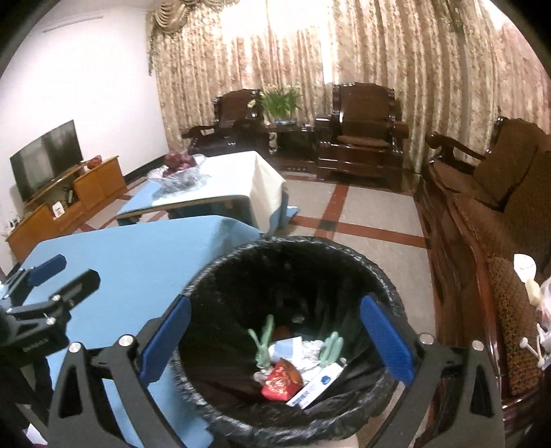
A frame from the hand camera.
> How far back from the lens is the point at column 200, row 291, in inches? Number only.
12.6
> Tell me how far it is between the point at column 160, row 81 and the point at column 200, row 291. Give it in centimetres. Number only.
426.9
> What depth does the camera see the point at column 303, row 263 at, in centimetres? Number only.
38.7
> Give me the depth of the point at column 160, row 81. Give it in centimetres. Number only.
271.1
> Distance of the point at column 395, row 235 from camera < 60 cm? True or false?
false
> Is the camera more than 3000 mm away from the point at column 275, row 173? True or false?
false
